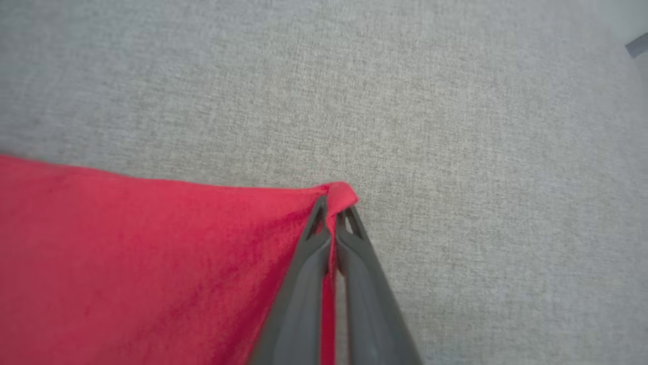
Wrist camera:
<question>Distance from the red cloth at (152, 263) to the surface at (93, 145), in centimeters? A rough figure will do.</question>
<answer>5 centimetres.</answer>
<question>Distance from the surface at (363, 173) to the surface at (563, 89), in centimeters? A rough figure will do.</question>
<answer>15 centimetres.</answer>
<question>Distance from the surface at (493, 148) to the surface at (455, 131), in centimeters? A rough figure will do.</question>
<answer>2 centimetres.</answer>
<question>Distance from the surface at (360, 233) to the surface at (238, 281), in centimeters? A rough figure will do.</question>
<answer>5 centimetres.</answer>
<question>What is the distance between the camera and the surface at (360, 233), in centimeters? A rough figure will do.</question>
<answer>8 centimetres.</answer>
